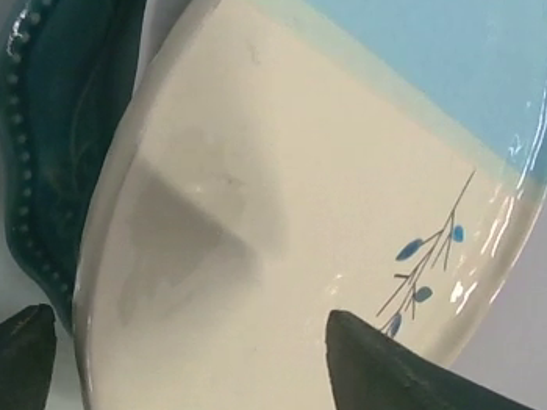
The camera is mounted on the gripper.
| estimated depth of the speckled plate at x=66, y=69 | 139 mm |
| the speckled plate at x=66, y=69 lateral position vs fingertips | left by 28 mm |
